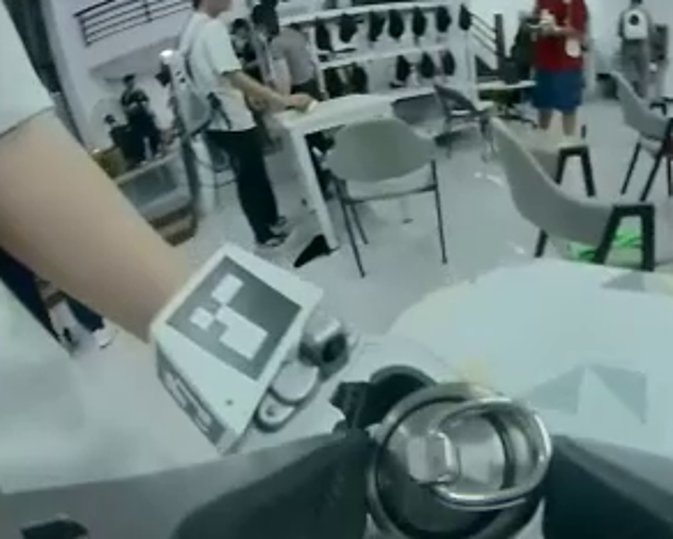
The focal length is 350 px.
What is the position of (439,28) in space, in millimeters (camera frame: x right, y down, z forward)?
(811, -2293, 2778)

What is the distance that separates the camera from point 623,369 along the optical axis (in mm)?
237

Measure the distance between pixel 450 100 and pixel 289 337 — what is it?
3.166 meters

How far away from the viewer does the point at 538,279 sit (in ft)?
1.242

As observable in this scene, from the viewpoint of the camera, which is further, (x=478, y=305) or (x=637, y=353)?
(x=478, y=305)

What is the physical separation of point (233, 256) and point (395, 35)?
3.292m

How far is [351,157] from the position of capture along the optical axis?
52.10 inches

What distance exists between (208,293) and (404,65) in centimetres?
341.2

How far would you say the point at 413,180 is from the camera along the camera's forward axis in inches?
62.78

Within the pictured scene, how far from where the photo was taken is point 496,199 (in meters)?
2.126

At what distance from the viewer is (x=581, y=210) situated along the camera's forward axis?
25.65 inches

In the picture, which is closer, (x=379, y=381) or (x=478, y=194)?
(x=379, y=381)

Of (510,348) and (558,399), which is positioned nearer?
(558,399)

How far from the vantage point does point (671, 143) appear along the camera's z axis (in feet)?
3.705

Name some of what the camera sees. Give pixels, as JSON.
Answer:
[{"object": "round steel lid", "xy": [452, 473]}]

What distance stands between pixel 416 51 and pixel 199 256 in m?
2.510

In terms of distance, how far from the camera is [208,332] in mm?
177

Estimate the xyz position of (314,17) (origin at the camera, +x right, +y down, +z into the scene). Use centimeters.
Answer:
(-30.2, -199.7, 251.3)
